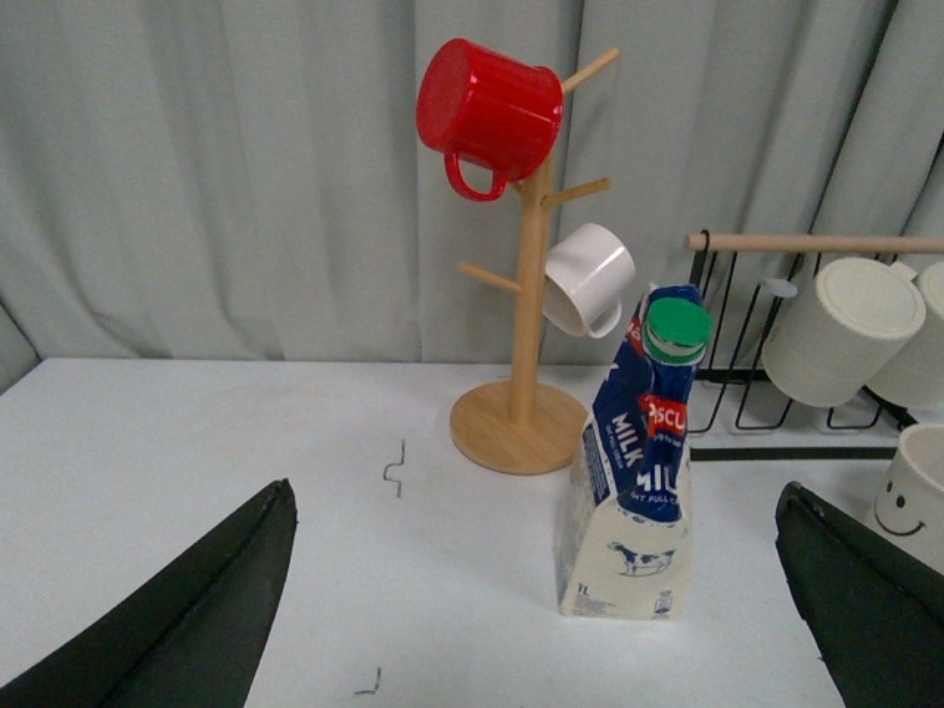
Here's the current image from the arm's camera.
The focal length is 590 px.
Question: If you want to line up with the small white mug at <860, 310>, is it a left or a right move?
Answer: Right.

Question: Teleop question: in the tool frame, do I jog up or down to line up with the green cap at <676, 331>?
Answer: Down.

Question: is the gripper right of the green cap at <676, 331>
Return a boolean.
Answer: False

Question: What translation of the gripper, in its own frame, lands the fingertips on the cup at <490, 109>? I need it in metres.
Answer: Right 0.002 metres, then up 0.026 metres, then forward 0.290 metres.

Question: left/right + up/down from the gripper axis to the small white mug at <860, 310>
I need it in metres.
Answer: Right 0.262 metres, then down 0.102 metres.

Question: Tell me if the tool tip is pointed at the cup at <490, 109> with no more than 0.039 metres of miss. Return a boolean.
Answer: True

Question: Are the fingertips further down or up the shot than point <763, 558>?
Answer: Up.

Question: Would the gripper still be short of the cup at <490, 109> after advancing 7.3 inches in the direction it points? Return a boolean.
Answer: True

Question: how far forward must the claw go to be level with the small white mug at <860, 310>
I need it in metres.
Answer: 0.292 metres.

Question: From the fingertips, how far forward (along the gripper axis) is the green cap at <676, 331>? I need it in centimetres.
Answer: 16.0 centimetres.

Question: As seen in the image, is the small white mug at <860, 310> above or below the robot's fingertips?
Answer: Above.

